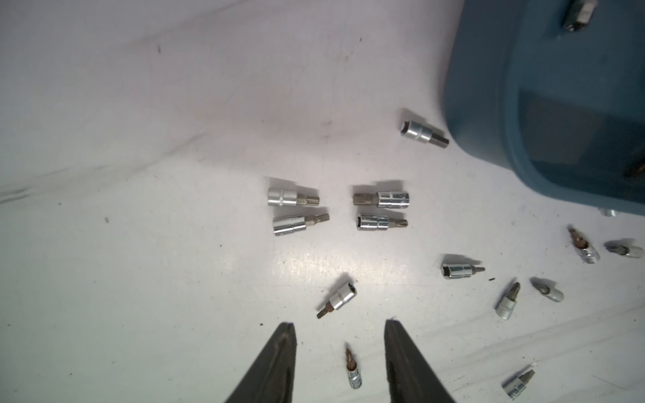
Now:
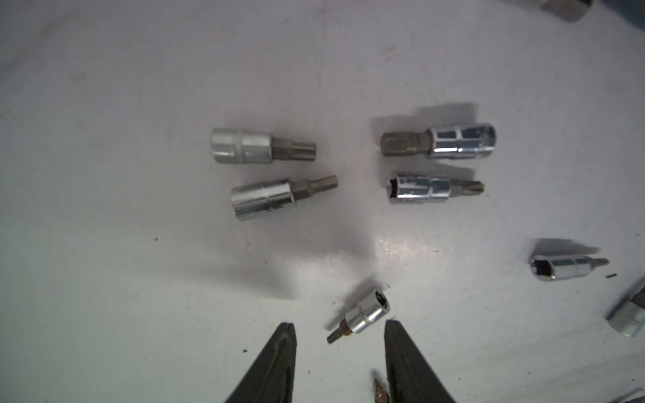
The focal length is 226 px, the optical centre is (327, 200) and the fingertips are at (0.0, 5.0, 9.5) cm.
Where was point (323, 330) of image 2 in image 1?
[314, 310]
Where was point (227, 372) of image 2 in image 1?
[247, 340]
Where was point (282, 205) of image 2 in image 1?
[298, 229]
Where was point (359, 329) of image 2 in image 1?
[338, 307]
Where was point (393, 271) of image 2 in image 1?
[359, 271]
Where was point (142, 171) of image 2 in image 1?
[224, 207]
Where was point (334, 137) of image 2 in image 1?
[328, 193]
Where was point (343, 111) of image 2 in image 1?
[334, 181]
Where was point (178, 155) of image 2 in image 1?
[246, 200]
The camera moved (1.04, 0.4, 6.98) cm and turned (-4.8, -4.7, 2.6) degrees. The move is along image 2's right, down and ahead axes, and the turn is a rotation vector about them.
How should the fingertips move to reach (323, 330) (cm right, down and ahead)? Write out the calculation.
In image 1: (314, 310)
Lens distortion: small
Without the rotation = (314, 310) rotated by (4.8, 4.7, -2.6) degrees = (337, 287)
Parallax in y = 287 − 330 = -43 px
Pixels from centre = 287 − 200 = 87 px
Depth = (focal length × move down − pixels from centre × move ahead) / parallax = (226 × 0.4 − 87 × 6.98) / (-43) = (90.4 − 607.26) / (-43) = -516.86 / (-43) = 12.0 cm
Right of the camera ≈ -0.2 cm
Down from the camera ≈ 6.5 cm
From the fingertips = (right, down, depth) − fingertips = (-0.2, 6.5, 12.0) − (0.0, 5.0, 9.5) = (-0.2, 1.5, 2.5) cm
Between the fingers? no
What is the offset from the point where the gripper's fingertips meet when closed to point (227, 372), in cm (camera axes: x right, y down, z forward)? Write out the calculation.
In image 1: (247, 340)
Lens distortion: small
Without the rotation = (247, 340) rotated by (4.8, 4.7, -2.6) degrees = (276, 315)
Parallax in y = 315 − 372 = -57 px
Pixels from centre = 315 − 200 = 115 px
Depth = (focal length × move down − pixels from centre × move ahead) / parallax = (226 × 0.4 − 115 × 6.98) / (-57) = (90.4 − 802.7) / (-57) = -712.3 / (-57) = 12.5 cm
Right of the camera ≈ -5.6 cm
Down from the camera ≈ 8.9 cm
From the fingertips = (right, down, depth) − fingertips = (-5.6, 8.9, 12.5) − (0.0, 5.0, 9.5) = (-5.6, 3.9, 3.0) cm
Between the fingers? no
